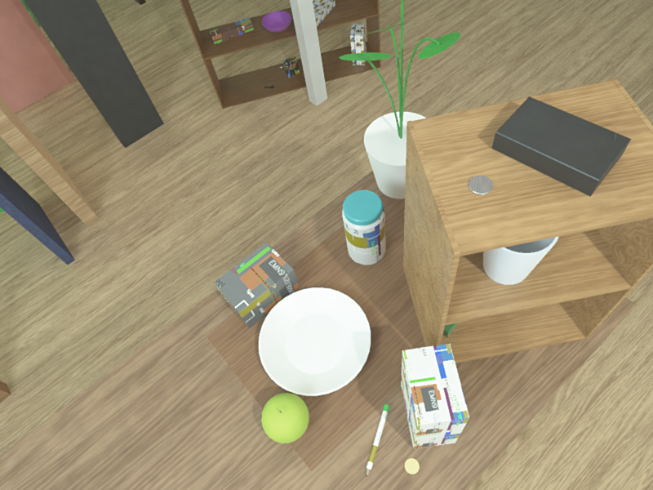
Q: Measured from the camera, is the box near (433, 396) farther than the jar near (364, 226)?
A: No
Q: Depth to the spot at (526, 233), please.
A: 0.457m
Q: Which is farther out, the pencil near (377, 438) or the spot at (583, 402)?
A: The spot at (583, 402)
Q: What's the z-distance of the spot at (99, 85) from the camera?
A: 2.059m
